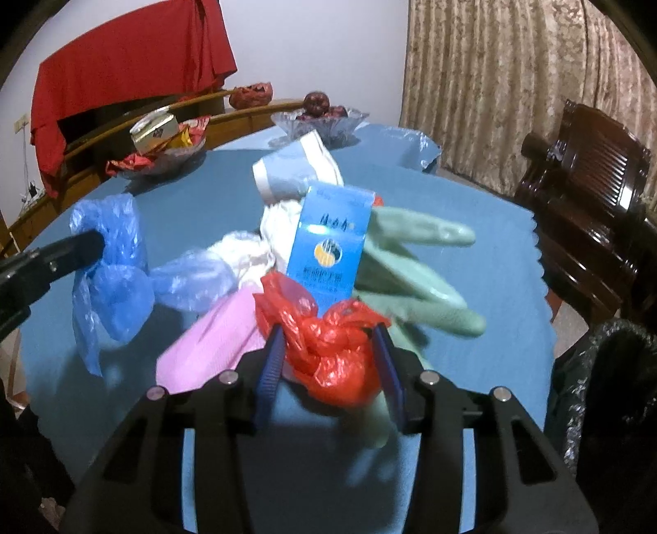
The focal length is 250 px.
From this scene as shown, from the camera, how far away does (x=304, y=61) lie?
1365 millimetres

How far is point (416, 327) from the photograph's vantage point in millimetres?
201

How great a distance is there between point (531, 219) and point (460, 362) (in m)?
0.331

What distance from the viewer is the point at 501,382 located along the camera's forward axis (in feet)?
0.506

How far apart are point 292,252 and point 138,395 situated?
179mm

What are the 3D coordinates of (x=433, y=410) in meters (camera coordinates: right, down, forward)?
(0.030, 0.041, 0.060)

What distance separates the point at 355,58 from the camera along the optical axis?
5.018ft

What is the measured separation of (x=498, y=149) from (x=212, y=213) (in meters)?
2.098

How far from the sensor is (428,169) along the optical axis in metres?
0.852

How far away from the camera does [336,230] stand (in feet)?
0.559

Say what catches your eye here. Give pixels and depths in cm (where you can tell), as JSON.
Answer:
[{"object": "blue carton", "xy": [329, 242], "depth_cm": 17.0}, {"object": "pink packet", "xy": [214, 341], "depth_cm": 12.6}, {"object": "black bag", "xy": [616, 390]}, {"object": "blue plastic bag", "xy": [111, 263]}, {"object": "red plastic bag", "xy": [333, 349], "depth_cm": 10.8}]

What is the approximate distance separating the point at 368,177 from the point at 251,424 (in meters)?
0.430

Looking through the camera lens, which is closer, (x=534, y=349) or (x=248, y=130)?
(x=534, y=349)

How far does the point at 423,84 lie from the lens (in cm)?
174.6

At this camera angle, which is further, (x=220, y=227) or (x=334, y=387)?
(x=220, y=227)

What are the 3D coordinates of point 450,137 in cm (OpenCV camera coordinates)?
(106.2, -115.6, 180.6)

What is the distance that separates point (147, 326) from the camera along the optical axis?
198mm

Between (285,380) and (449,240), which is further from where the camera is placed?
(285,380)
